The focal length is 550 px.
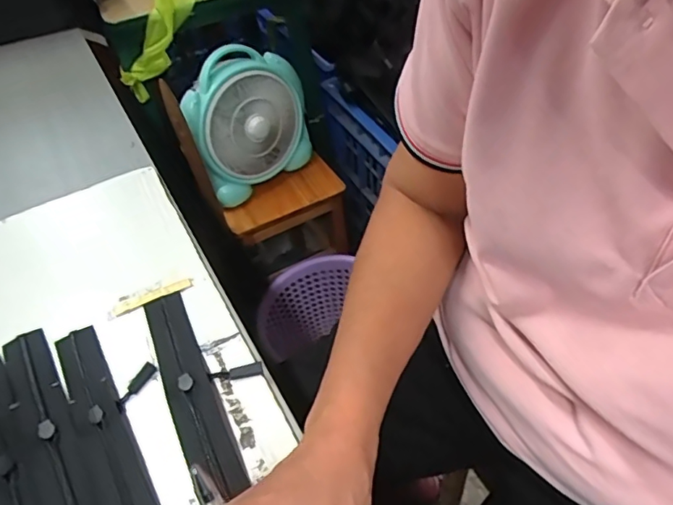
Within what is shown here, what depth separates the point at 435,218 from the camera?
15.59 inches

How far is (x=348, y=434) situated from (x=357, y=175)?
932mm

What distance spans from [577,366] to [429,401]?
0.865 feet

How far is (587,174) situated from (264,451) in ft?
0.841

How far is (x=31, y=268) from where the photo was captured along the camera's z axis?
0.577m

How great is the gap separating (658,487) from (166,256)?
1.757ft

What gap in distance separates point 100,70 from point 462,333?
69.1 centimetres

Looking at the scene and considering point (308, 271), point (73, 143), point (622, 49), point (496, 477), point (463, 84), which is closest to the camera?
point (622, 49)

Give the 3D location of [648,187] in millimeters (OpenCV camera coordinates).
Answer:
(126, -26, 220)

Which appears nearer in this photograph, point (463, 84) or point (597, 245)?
point (597, 245)

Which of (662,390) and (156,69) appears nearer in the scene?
(662,390)

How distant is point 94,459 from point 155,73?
0.695 m

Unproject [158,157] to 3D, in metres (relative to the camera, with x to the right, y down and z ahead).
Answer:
(-0.357, -0.190, 1.091)

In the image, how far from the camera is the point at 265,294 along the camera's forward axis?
1.050 m

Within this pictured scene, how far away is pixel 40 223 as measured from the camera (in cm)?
55.0

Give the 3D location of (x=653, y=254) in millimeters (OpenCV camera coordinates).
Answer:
(133, 1, 229)

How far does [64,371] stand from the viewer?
41.4 centimetres

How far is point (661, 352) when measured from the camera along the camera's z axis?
0.252m

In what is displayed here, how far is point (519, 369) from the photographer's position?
37.8cm

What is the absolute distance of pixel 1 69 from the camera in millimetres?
772

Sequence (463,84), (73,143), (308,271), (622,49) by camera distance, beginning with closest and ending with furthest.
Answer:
(622,49)
(463,84)
(73,143)
(308,271)

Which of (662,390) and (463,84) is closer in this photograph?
(662,390)

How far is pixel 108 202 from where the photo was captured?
0.572 meters
